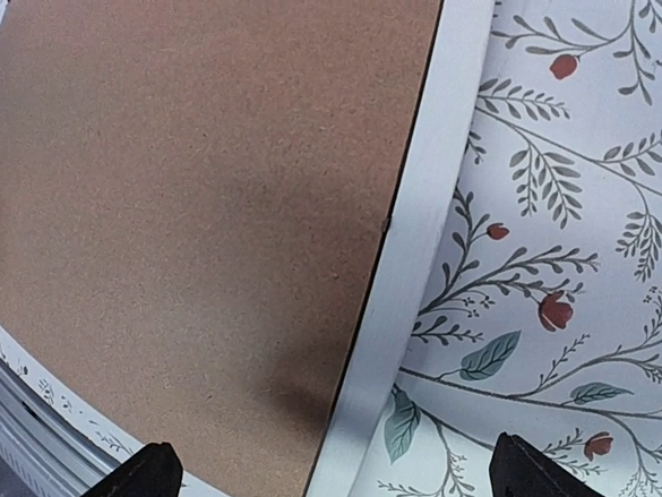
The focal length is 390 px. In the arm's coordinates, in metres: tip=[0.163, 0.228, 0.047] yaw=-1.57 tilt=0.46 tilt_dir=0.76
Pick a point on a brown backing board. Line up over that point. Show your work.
Brown backing board: at (183, 170)
Spot straight below the gripper: (362, 417)
Offset right in the picture ≈ -0.062 m
Offset up in the picture ≈ 0.085 m
Picture right, in the arm's axes = (cos(yaw), sin(yaw)) = (cos(-1.57), sin(-1.57)) = (0.001, -1.000)
Picture up, in the arm's axes = (-sin(yaw), cos(yaw)) = (1.000, 0.001)
Move = offset right * picture right + offset up * picture up = -0.062 * (0.001, -1.000) + 0.085 * (1.000, 0.001) = (0.085, 0.062) m
Target = tip + move = (0.163, 0.228) + (0.085, 0.062) = (0.248, 0.290) m
Distance to move = sqrt(0.085^2 + 0.062^2) = 0.105 m
Lined up to begin with (within 0.02 m)? 0.105 >= 0.02, so no
